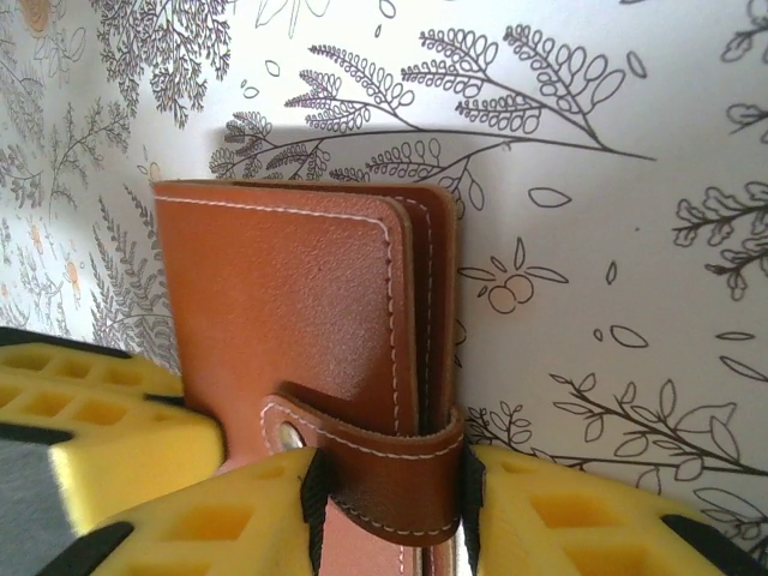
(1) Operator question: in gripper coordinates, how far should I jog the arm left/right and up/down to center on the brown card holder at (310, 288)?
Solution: 1.5cm left, then 3.5cm up.
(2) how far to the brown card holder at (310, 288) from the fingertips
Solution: ~3.9cm.
